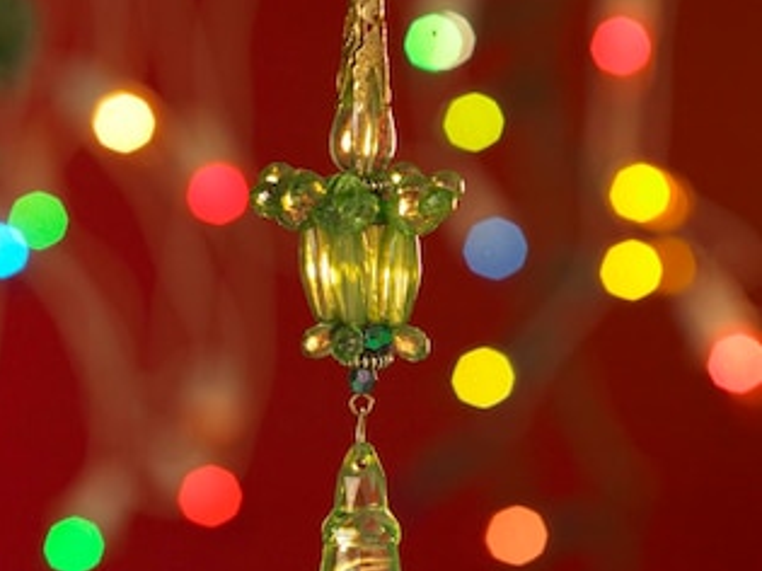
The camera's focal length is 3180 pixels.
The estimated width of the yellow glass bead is 0.7 inches.
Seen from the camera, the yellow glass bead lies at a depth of 17.7 inches.
